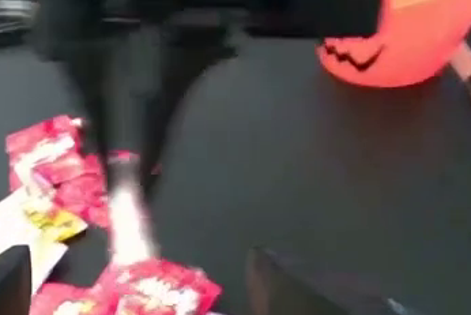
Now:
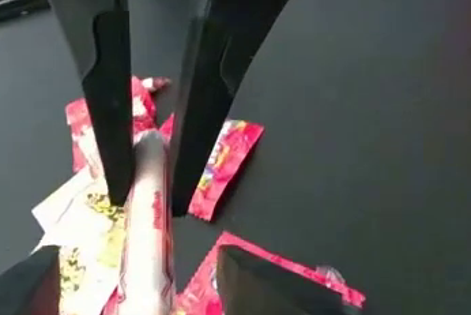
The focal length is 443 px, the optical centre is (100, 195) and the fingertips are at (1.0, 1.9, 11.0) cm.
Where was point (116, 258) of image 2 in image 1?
[43, 262]
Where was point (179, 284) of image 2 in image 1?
[86, 280]
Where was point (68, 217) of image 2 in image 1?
[4, 228]
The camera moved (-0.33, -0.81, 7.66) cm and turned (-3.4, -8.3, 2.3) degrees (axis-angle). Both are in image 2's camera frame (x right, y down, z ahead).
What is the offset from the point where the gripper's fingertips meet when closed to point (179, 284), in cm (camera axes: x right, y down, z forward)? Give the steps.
Match in image 1: (86, 280)
Lens distortion: small
Corrected for the turn = (86, 280) rotated by (3.4, 8.3, -2.3) degrees = (153, 253)
Disparity in y = 253 - 284 = -31 px
Pixels from centre = 253 - 195 = 58 px
Depth = (focal length * move down - pixels from centre * move ahead) / disparity = (443 * (-0.81) - 58 * 7.66) / (-31) = (-358.83 - 444.28) / (-31) = -803.11 / (-31) = 25.9 cm
Right of the camera = (x - centre x) * depth / focal length = (179 - 100) * 25.9 / 443 = 4.6 cm
Down from the camera = (y - centre y) * depth / focal length = (284 - 195) * 25.9 / 443 = 5.2 cm
Offset = (right, down, depth) - fingertips = (4.6, 5.2, 25.9) - (1.0, 1.9, 11.0) = (3.6, 3.3, 14.9) cm
Between the fingers? no
